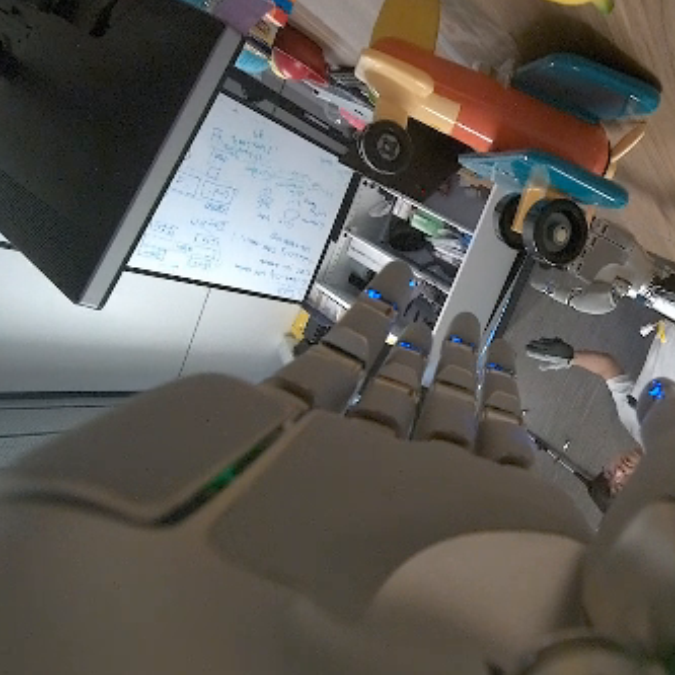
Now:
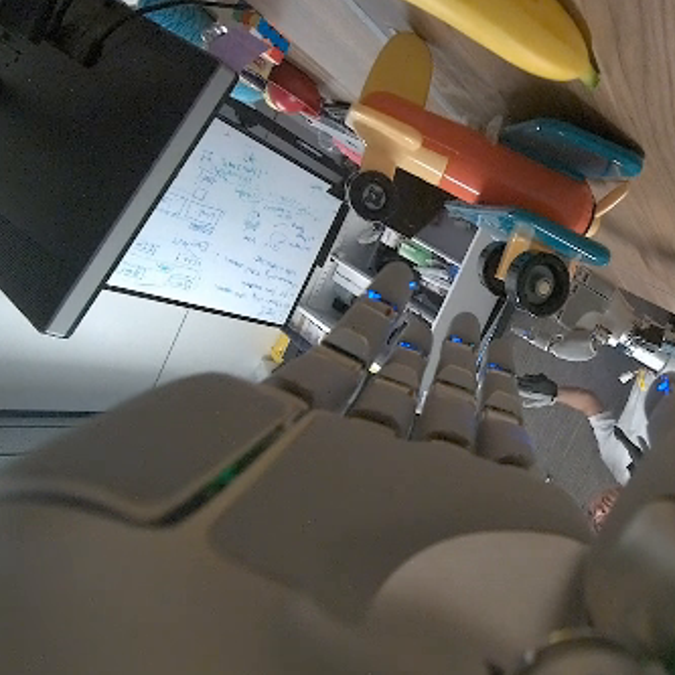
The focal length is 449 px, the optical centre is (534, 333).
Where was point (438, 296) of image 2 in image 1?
[452, 267]
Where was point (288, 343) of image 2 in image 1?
[308, 319]
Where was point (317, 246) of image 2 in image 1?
[330, 221]
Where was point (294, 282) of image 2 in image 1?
[310, 258]
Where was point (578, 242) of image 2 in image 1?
[596, 183]
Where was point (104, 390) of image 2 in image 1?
[136, 370]
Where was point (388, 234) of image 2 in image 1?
[399, 204]
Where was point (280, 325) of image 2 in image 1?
[299, 302]
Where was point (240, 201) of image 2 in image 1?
[252, 179]
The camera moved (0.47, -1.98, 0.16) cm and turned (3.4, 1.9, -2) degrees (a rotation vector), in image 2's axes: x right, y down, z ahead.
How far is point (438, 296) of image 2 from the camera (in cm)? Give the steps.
Same point in image 1: (452, 267)
Lens distortion: small
Corrected for the turn = (452, 267) rotated by (-3.4, -1.9, 2) degrees = (439, 291)
Disparity in y = 291 - 296 = -5 px, too small to triangulate
Depth ≈ 225.4 cm
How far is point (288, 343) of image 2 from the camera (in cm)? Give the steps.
Same point in image 1: (308, 319)
Lens distortion: small
Corrected for the turn = (308, 319) rotated by (-3.4, -1.9, 2) degrees = (289, 337)
Disparity in y = 337 - 343 = -6 px, too small to triangulate
Depth ≈ 254.6 cm
